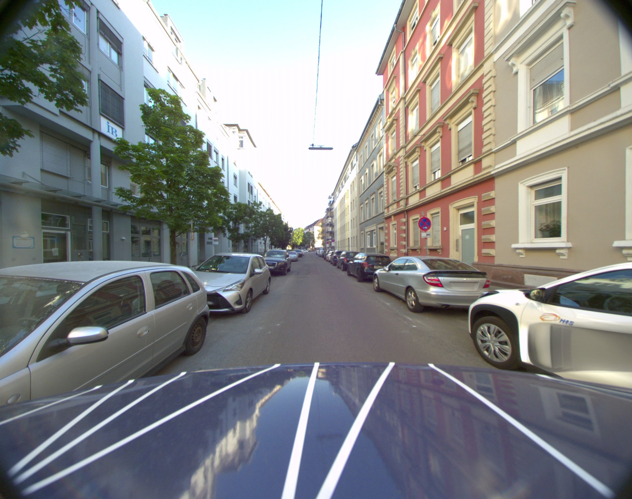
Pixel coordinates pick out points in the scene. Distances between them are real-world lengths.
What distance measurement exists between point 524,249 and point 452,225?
3.84 m

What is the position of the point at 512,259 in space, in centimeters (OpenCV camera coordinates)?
(656, 26, 746)

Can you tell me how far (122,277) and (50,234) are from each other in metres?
9.81

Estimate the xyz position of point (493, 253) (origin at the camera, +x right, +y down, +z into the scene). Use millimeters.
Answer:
(6486, 45, 8153)

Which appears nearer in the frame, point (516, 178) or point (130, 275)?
point (130, 275)

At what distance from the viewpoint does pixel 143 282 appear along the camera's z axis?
270 cm

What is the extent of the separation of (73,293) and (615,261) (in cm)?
935

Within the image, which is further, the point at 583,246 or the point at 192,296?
the point at 583,246

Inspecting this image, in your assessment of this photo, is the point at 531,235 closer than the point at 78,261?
Yes

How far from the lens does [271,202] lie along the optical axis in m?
60.0

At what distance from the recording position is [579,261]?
5.57m

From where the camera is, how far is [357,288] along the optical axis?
9730mm

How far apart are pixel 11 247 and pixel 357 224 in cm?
2802

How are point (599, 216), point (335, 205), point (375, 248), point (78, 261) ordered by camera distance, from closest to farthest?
point (599, 216), point (78, 261), point (375, 248), point (335, 205)

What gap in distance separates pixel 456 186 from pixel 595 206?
5121mm

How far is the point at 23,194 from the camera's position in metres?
6.82

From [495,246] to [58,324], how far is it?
421 inches

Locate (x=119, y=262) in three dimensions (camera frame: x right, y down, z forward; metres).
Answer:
(-10.28, 0.57, 11.56)

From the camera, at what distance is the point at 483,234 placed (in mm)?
8628

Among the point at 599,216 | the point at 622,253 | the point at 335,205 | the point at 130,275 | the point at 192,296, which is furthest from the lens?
the point at 335,205

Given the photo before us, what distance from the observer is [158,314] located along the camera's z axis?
2731mm

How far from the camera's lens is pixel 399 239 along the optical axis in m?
16.3

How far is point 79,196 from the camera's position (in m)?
9.75
